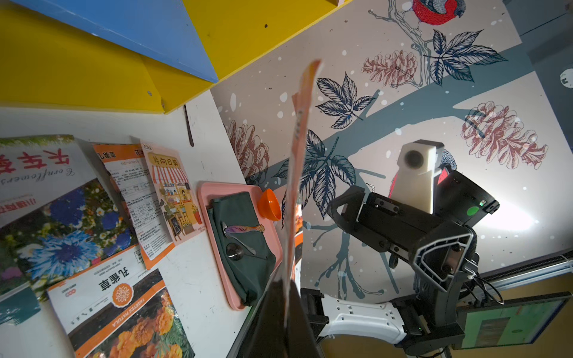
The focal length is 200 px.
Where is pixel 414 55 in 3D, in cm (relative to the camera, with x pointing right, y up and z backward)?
(42.9, 36.5, -65.5)

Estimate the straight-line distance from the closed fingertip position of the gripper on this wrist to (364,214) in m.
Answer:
0.237

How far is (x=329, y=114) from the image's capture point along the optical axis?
72.3 cm

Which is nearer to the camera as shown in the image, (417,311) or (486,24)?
(417,311)

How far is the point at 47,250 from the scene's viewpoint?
19.3 centimetres

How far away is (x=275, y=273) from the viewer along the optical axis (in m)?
0.632

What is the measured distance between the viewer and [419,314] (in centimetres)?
46.3

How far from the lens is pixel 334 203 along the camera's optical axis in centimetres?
25.1

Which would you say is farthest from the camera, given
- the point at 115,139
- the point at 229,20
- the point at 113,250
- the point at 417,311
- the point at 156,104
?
the point at 417,311

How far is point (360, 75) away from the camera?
693 millimetres

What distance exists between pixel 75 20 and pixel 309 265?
798 millimetres

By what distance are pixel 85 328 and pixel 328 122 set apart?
0.714 metres

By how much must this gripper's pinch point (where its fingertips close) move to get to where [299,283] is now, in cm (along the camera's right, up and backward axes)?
(1.2, -2.3, -4.9)

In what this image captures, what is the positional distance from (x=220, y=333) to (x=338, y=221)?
288mm

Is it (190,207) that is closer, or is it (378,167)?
(190,207)

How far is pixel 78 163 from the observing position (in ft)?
0.810

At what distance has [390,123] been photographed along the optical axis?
68.3 cm

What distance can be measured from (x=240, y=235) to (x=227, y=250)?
79 mm

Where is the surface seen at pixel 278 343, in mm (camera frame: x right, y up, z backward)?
(-1, -49, -62)

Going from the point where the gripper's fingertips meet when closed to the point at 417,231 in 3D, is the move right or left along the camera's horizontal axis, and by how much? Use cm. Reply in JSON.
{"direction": "right", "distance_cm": 16.2}

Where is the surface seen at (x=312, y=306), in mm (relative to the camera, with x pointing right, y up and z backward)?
(61, -259, -422)

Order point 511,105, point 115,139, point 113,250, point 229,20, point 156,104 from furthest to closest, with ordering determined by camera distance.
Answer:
point 511,105 > point 156,104 > point 229,20 > point 115,139 > point 113,250

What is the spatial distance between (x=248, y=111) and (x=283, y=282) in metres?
0.768

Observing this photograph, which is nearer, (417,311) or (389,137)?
(417,311)

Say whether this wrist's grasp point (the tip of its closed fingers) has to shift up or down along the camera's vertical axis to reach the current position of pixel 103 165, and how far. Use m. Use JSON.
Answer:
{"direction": "up", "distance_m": 0.062}

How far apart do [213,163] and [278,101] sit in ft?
1.154

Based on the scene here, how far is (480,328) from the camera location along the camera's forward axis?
581 millimetres
